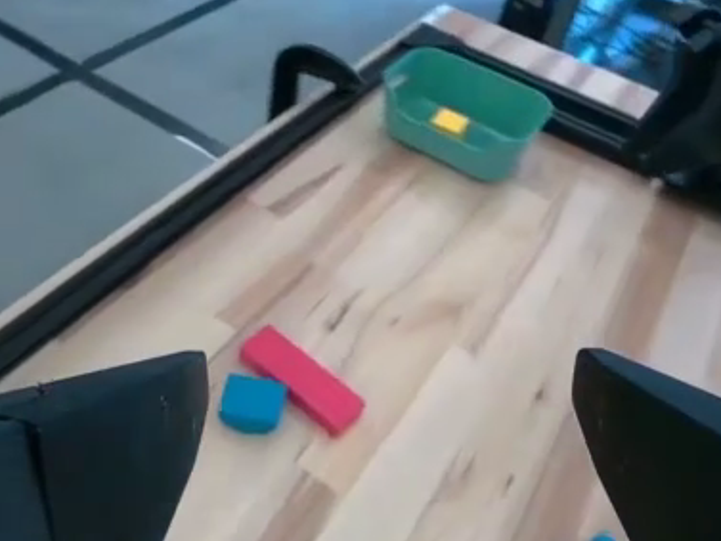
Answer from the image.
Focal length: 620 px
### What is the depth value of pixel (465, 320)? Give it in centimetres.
about 49.4 cm

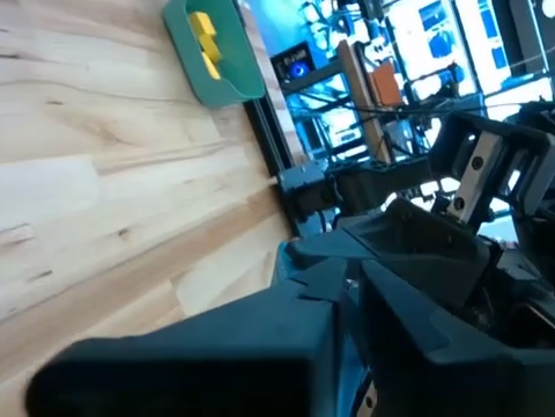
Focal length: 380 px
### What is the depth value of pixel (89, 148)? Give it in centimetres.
about 34.3 cm

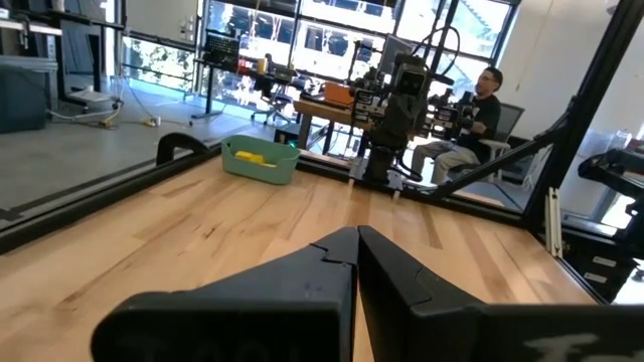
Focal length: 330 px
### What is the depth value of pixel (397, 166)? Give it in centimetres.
about 79.8 cm

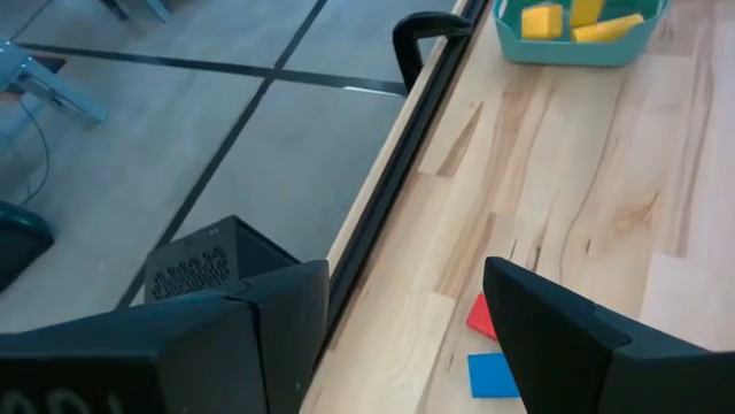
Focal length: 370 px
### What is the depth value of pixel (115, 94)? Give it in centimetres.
about 258.8 cm

